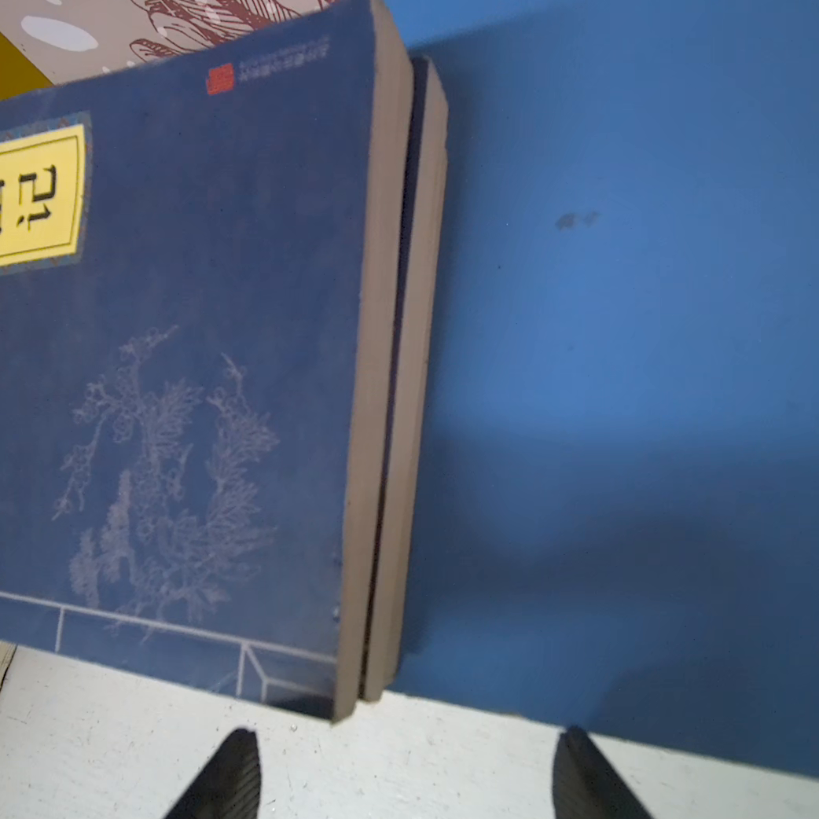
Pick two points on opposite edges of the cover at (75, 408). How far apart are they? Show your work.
Physical size ≈ 12.6 cm
Opposite edges: (61, 653), (96, 78)
Size in pixels = √((96 − 61)² + (653 − 78)²) = 576 px
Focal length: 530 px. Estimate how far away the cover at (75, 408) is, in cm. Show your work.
Depth = focal length × physical size / size in pixels = 530 × 12.6 / 576 = 11.6 cm
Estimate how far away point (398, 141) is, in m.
0.112
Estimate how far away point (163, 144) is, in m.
0.120
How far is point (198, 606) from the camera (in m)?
0.104
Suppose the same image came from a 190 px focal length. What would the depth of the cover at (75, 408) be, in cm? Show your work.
Depth = focal length × physical size / size in pixels = 190 × 12.6 / 576 = 4.2 cm
